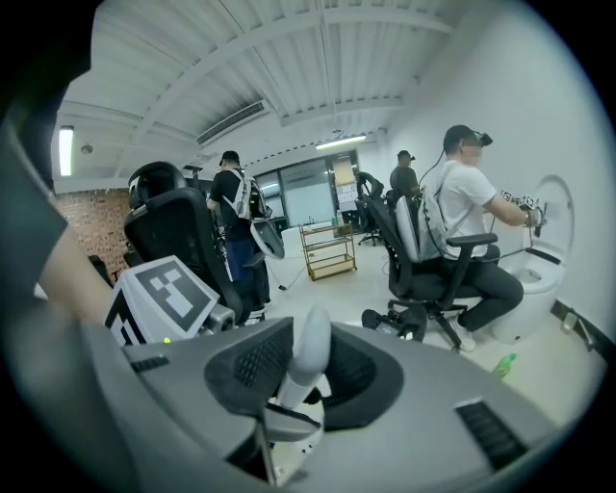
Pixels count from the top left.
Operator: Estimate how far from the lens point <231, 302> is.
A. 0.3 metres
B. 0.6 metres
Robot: B. 0.6 metres
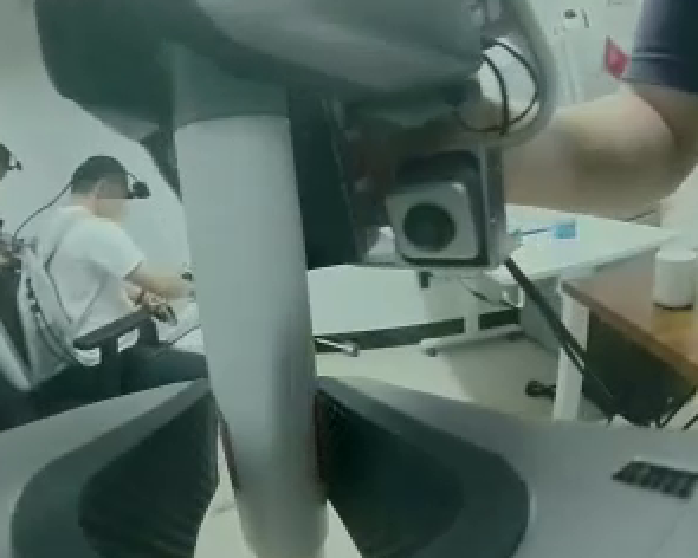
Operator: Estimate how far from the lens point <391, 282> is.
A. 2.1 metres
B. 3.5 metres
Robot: A. 2.1 metres
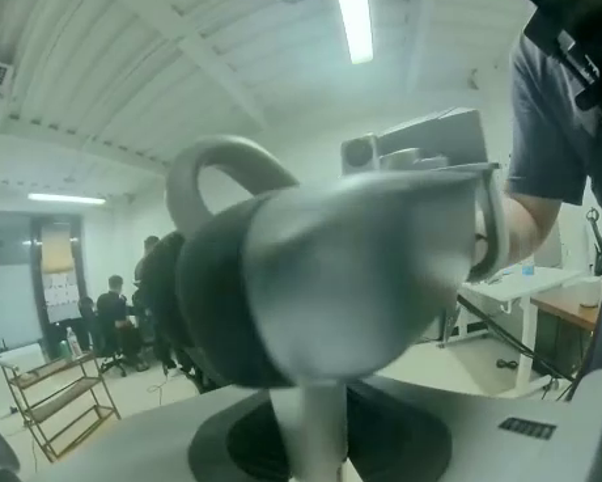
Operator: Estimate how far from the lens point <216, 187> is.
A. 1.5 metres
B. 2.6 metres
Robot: B. 2.6 metres
